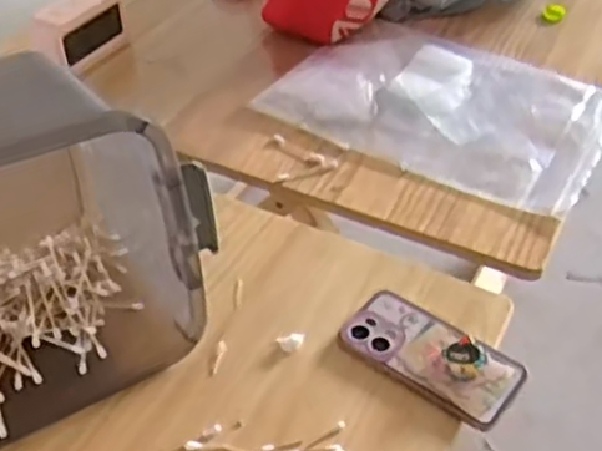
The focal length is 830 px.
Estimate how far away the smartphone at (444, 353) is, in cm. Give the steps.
Opposite edges: (357, 311), (511, 403)
Real span parallel to the image plane ≈ 16.1 cm
Apparent span = √((511 − 357)² + (403 − 311)²) = 179 px
Distance = focal length × real span / apparent span = 830 × 16.1 / 179 = 74.7 cm
